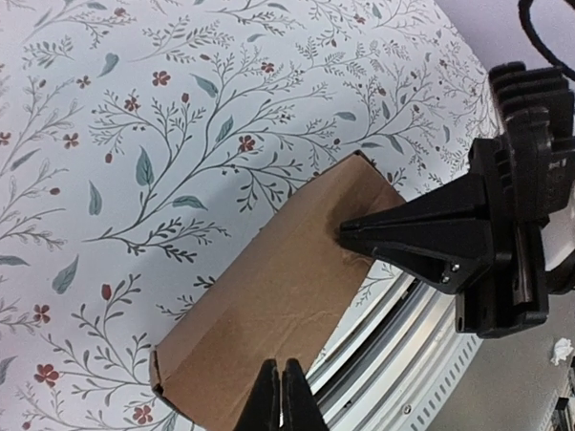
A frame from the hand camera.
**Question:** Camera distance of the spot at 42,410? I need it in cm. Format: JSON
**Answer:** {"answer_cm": 16.3}

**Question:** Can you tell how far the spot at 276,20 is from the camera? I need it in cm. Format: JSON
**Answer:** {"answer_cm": 31.4}

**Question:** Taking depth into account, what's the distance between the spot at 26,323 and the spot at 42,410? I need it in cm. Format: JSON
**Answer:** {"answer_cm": 6.8}

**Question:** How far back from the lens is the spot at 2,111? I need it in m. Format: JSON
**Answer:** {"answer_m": 0.187}

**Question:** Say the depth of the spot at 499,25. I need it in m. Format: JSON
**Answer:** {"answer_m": 0.457}

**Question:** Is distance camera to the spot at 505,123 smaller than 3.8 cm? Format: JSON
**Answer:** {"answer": false}

